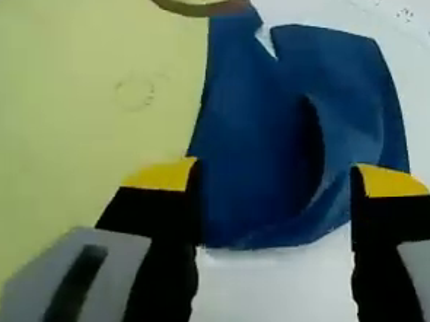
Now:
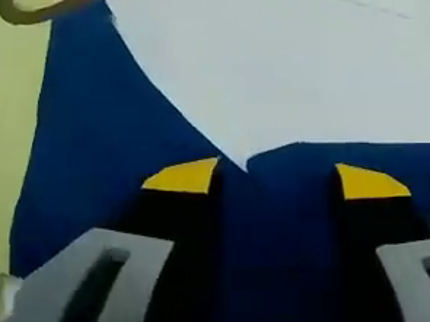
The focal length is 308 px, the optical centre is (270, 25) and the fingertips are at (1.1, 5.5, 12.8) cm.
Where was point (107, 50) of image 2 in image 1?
[264, 60]
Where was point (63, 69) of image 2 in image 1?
[224, 68]
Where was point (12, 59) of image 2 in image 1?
[166, 43]
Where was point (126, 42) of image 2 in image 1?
[278, 58]
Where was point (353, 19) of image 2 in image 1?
out of view
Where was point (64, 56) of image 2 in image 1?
[225, 56]
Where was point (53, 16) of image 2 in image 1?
[209, 15]
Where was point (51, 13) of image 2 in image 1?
[208, 11]
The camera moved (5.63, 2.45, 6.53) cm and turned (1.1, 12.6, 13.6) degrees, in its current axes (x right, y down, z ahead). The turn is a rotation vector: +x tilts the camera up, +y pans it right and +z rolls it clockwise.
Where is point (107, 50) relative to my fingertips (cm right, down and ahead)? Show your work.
Match in image 1: (264, 60)
Lens distortion: too large to triangulate
Depth ≈ 18.4 cm
Right of the camera ≈ -10.9 cm
Down from the camera ≈ 1.7 cm
Offset = (right, down, depth) - fingertips = (-10.9, 1.7, 18.4) - (1.1, 5.5, 12.8) = (-12.0, -3.8, 5.6) cm
If I closed now, would that point be between the fingertips? no
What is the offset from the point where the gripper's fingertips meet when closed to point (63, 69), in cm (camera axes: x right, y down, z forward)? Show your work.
Match in image 1: (224, 68)
Lens distortion: too large to triangulate
Depth ≈ 16.9 cm
Right of the camera ≈ -13.7 cm
Down from the camera ≈ 2.9 cm
Offset = (right, down, depth) - fingertips = (-13.7, 2.9, 16.9) - (1.1, 5.5, 12.8) = (-14.8, -2.6, 4.1) cm
If I closed now, would that point be between the fingertips? no
